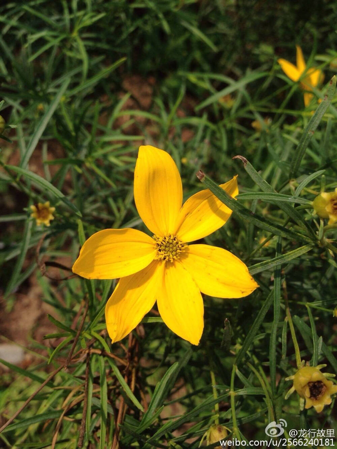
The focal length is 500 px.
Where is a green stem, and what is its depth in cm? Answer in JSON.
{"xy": [292, 327], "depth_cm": 14.4}
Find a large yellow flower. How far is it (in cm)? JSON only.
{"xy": [165, 253], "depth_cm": 14.9}
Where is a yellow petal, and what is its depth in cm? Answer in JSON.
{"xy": [157, 190], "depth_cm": 14.6}
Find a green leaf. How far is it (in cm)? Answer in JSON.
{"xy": [249, 213], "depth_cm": 13.5}
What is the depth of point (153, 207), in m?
0.149
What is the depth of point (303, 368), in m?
0.133
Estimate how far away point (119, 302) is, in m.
0.140
